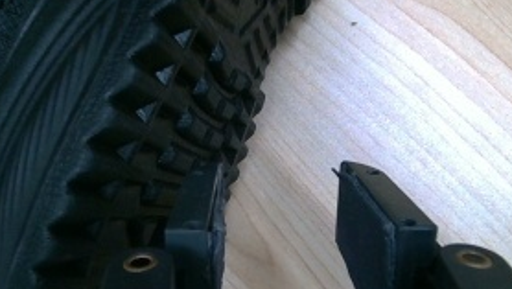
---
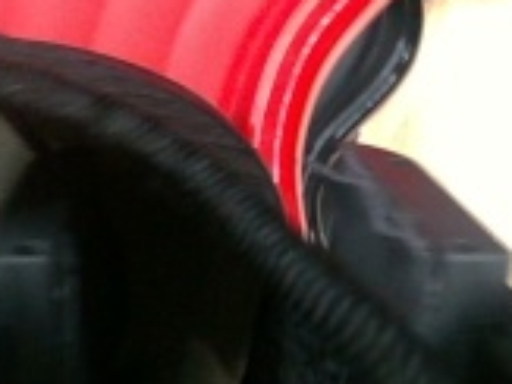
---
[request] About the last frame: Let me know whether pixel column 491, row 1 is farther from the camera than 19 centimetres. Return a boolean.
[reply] True
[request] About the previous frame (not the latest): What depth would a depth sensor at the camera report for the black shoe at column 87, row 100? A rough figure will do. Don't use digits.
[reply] Eight centimetres
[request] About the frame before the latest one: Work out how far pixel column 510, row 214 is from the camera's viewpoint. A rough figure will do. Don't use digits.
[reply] Sixteen centimetres
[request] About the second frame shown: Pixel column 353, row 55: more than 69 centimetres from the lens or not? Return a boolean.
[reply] False
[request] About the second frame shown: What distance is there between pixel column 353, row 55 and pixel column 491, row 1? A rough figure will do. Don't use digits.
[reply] Fourteen centimetres
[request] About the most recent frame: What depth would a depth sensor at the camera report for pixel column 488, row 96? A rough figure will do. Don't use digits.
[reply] Forty-seven centimetres
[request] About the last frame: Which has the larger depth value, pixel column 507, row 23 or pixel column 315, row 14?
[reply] Pixel column 507, row 23
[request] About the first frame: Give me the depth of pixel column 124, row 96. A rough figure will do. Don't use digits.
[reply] Eight centimetres
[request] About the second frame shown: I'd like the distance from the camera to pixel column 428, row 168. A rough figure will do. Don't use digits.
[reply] Forty-seven centimetres
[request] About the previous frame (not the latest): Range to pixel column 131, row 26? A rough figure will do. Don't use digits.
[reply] Eight centimetres
